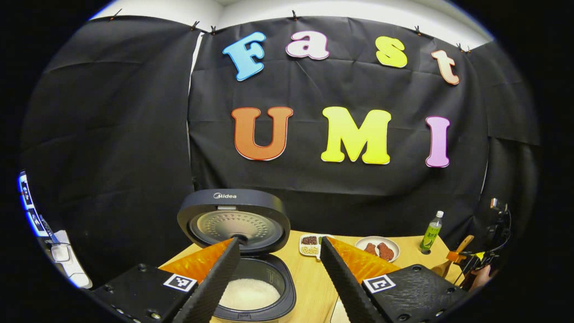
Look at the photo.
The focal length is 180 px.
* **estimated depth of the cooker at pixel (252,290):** 33.7 centimetres
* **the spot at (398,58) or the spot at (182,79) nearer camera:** the spot at (398,58)
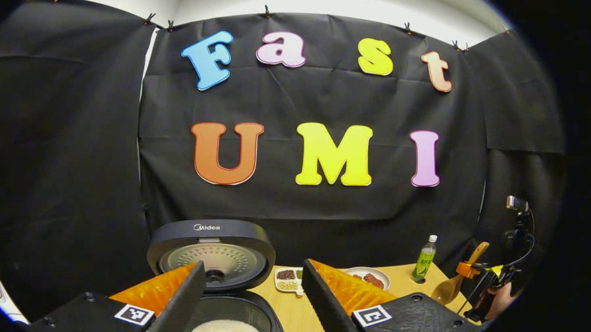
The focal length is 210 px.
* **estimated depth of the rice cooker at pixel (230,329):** 31.9 centimetres
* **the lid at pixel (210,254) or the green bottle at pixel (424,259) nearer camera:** the lid
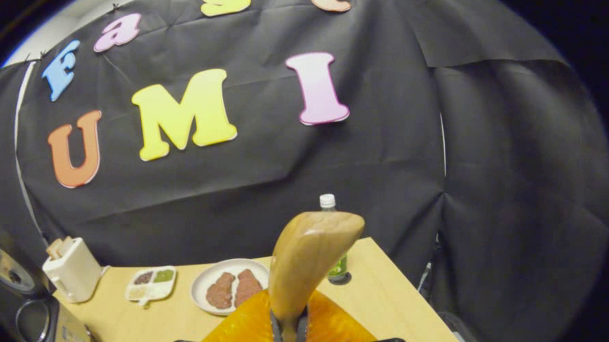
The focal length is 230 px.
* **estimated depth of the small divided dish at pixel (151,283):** 41.5 centimetres
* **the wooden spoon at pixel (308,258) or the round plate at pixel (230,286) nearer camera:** the wooden spoon
